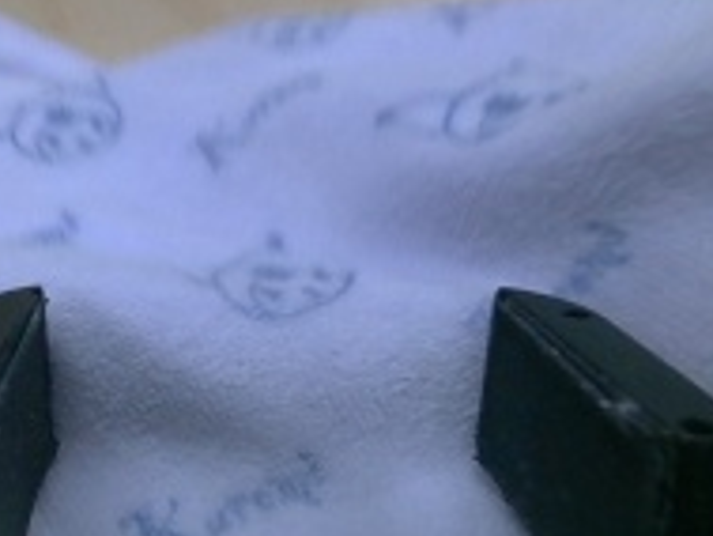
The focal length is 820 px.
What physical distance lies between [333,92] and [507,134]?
0.160 ft

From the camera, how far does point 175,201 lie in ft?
0.527

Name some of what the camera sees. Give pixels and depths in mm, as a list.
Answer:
- white towel (284, 394): 107 mm

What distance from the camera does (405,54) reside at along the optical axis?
0.176 meters

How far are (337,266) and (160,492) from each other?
47 millimetres

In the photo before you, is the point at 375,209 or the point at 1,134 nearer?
the point at 375,209

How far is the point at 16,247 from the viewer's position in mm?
138

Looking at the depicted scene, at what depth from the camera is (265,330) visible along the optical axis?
112mm

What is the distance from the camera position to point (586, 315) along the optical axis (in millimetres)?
99

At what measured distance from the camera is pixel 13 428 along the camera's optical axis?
0.081 metres

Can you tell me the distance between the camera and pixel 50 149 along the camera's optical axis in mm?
173

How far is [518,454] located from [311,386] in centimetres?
2.7

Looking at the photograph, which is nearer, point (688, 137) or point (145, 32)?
point (688, 137)

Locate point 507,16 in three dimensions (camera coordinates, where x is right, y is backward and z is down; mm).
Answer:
(30, -181, -52)

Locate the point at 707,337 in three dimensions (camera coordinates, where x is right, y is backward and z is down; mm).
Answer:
(40, -105, 8)

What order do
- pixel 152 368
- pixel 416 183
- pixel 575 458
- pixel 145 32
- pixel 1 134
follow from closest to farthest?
pixel 575 458 < pixel 152 368 < pixel 416 183 < pixel 1 134 < pixel 145 32

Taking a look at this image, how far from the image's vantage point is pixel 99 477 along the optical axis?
0.345ft

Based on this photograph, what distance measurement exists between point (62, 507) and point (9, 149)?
0.101 meters
